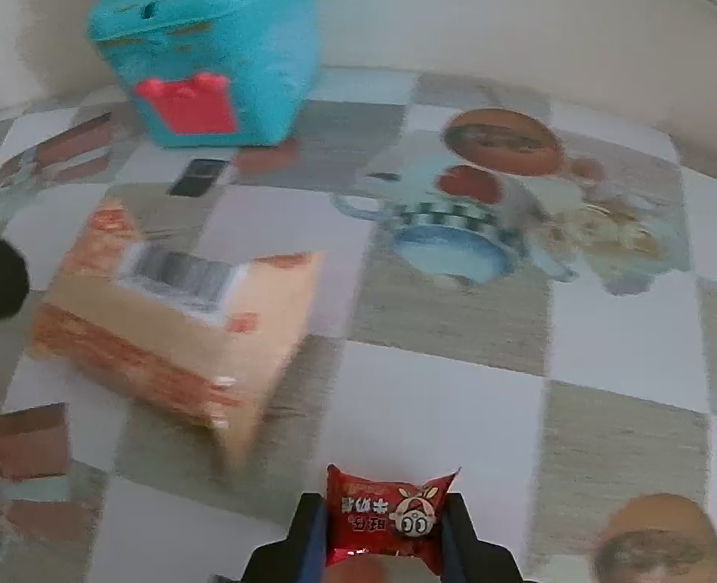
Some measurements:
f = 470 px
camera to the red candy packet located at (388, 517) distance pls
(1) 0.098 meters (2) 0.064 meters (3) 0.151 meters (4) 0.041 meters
1
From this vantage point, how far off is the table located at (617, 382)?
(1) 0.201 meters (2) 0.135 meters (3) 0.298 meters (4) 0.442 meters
2
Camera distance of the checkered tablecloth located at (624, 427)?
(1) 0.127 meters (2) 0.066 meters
1
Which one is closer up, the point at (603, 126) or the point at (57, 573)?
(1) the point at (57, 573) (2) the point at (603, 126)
1
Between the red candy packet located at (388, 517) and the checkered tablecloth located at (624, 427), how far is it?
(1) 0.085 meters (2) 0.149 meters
1
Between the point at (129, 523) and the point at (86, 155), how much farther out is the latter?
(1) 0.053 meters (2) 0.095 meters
2
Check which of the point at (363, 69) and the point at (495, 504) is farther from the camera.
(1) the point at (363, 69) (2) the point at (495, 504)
1
